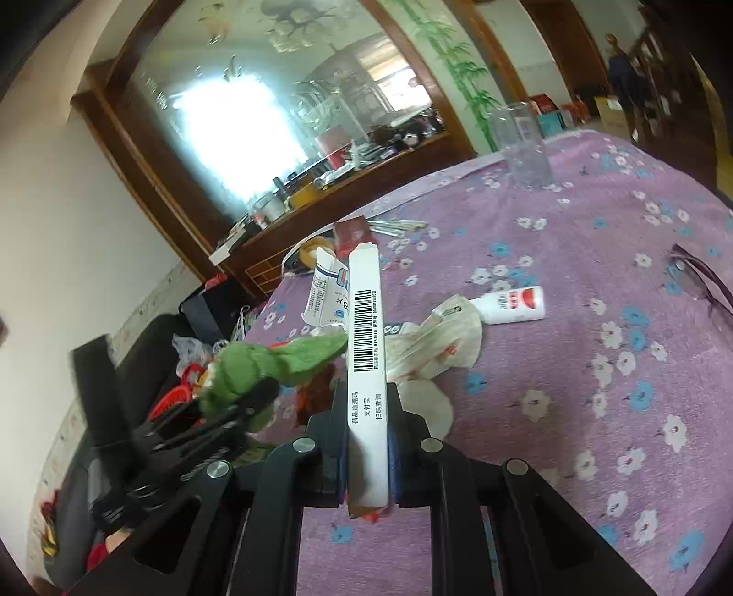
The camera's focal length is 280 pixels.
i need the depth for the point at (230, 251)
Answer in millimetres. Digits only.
1134
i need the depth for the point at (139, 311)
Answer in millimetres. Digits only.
1272
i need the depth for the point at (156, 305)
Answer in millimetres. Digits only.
1379
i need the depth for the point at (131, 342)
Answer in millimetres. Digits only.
1183
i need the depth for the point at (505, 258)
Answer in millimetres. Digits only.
311
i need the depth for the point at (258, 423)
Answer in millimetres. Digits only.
197
